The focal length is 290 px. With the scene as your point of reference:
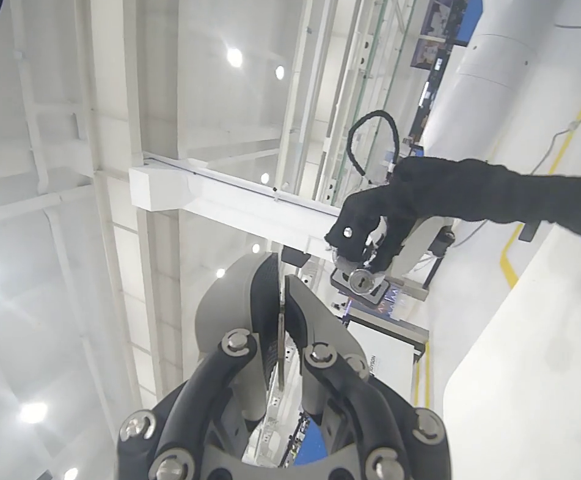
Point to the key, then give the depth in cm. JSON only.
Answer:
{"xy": [281, 325], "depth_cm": 11.7}

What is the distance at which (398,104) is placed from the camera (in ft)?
18.733

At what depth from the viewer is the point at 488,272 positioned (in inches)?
105.71

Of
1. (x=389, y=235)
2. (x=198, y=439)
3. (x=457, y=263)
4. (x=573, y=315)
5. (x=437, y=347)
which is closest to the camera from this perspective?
(x=198, y=439)

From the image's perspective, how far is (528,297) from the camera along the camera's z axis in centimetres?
51.6

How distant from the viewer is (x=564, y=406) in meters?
0.318

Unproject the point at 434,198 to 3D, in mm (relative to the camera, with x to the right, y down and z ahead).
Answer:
(93, -27, 196)

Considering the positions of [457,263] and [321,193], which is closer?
[457,263]

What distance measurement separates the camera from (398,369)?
3279 millimetres

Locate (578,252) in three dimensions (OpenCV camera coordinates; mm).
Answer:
(432, 16, 425)

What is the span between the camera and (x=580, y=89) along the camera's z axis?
2293 mm

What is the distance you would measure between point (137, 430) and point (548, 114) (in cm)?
377.3

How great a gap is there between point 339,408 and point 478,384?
0.641 m

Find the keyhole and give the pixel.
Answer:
[361, 280]

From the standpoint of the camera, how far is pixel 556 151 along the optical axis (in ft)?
7.617

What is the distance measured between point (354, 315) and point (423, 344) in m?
0.905

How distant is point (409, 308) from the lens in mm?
4596

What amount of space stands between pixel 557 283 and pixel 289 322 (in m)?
0.541

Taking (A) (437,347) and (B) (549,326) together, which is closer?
(B) (549,326)
